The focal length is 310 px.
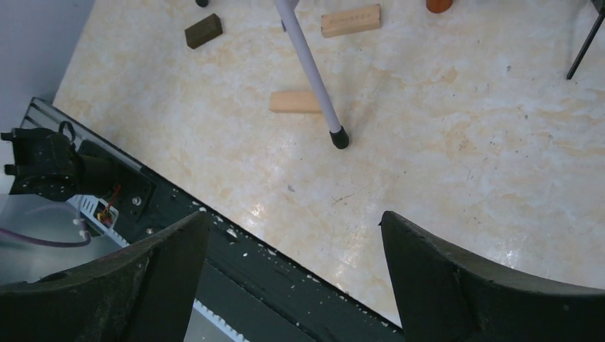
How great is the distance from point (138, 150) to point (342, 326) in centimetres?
41.9

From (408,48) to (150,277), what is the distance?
37.4 cm

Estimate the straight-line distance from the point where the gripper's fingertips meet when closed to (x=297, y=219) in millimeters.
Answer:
250

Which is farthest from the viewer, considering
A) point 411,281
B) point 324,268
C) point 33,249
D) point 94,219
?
point 33,249

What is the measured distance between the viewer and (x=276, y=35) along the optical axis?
1.446 ft

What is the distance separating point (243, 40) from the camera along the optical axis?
18.16 inches

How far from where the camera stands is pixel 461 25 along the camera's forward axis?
0.35 meters

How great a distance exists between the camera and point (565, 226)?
29.2 cm

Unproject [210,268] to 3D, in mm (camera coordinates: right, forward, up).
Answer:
(-128, 425, -133)

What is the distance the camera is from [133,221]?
1.600 ft

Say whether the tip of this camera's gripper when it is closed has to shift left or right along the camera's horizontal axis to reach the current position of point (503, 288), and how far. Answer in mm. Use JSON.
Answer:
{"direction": "right", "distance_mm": 44}

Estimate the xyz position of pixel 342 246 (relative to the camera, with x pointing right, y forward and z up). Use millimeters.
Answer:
(47, 370, -89)

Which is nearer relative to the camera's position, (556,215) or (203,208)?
(556,215)

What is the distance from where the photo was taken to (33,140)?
399 millimetres

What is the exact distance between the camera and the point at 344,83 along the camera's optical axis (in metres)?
0.39

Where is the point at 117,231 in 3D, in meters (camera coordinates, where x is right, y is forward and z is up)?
(-0.304, 0.501, -0.097)

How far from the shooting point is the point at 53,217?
56.8cm

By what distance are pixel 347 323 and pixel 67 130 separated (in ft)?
2.01

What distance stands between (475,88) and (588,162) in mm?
126

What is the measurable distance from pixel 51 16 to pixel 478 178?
0.81 m

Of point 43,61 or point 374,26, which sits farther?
point 43,61

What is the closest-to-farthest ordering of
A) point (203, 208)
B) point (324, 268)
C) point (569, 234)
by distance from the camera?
point (569, 234), point (324, 268), point (203, 208)

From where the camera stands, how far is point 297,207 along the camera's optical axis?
1.305 ft

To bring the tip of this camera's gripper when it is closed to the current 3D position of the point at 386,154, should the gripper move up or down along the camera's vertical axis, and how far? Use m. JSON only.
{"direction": "up", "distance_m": 0.043}

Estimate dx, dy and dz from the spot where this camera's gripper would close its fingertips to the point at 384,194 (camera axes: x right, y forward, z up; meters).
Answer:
(0.099, 0.210, -0.005)

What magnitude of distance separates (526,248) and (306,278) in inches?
9.31
